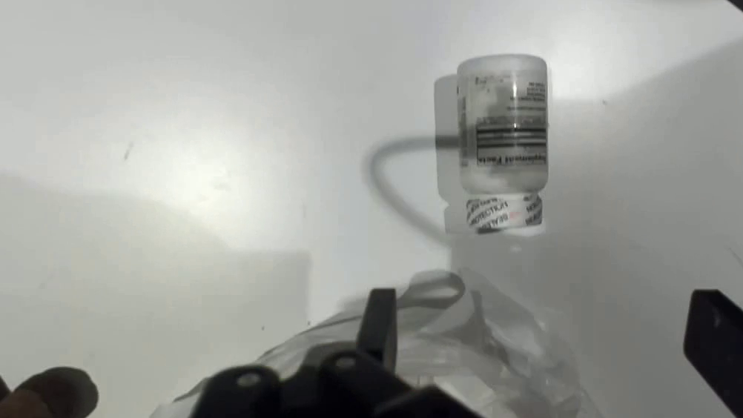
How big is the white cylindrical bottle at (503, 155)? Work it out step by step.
Physical span: about 8.6 cm
Opposite edges: (501, 55), (506, 227)
Span in pixels = sqrt((506 - 501)^2 + (227 - 55)^2) = 172 px
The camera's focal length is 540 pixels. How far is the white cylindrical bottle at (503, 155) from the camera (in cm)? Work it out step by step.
Depth = focal length * physical span / span in pixels = 540 * 8.6 / 172 = 27.0 cm
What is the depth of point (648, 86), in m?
0.32
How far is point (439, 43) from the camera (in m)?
0.30
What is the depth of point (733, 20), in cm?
31.4
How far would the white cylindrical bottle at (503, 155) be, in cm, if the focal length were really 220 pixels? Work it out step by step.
Depth = focal length * physical span / span in pixels = 220 * 8.6 / 172 = 11.0 cm
